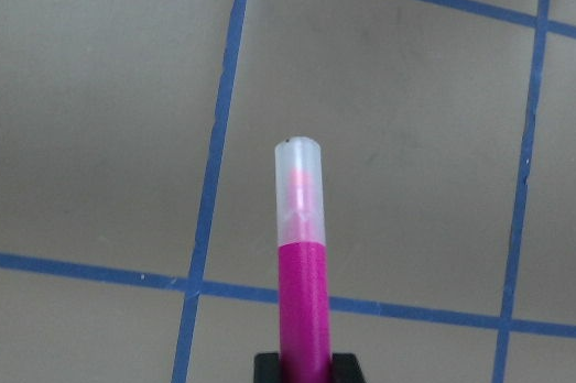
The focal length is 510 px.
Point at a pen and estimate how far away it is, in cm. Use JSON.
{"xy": [305, 353], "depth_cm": 14.6}
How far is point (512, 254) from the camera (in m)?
0.397
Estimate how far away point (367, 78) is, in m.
0.382
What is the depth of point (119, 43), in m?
0.354
